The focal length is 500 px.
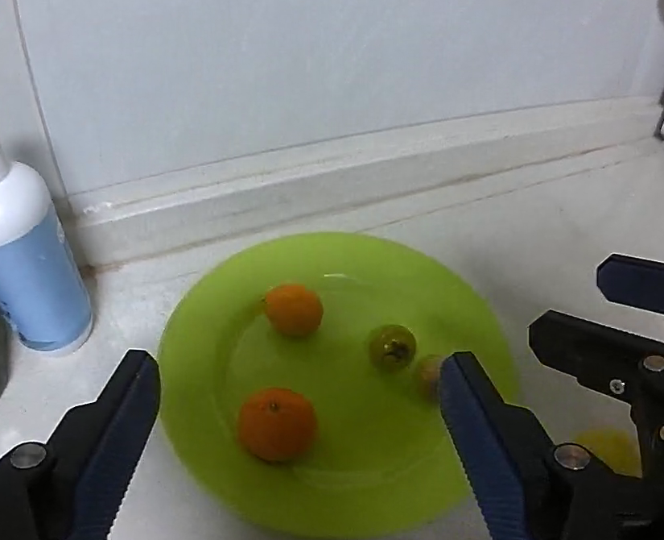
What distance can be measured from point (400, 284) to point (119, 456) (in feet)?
0.91

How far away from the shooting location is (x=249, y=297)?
0.33 meters

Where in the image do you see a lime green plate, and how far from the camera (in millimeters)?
(386, 498), 242 millimeters

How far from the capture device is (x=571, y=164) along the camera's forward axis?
503 mm

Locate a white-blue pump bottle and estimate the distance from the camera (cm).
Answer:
(16,240), 22.0 cm

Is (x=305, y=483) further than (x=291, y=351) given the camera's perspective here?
No

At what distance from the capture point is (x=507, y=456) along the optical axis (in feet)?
0.27

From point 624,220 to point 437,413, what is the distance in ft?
1.02

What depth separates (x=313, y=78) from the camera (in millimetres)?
339

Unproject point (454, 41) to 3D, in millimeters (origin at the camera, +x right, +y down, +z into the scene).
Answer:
(102, -183, 364)

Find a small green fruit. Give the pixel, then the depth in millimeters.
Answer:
(392, 346), 293 millimeters

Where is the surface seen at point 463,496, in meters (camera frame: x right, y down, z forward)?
(0.071, 0.121, 0.238)

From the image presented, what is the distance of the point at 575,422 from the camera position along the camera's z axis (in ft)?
0.95

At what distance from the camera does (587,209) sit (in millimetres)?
449

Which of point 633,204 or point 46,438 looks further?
point 633,204

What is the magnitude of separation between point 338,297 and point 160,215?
0.14 metres

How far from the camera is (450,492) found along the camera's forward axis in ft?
0.79

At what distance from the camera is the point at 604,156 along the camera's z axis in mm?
522

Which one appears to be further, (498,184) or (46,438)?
(498,184)

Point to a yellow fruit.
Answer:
(605, 446)

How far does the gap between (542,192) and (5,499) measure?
492mm
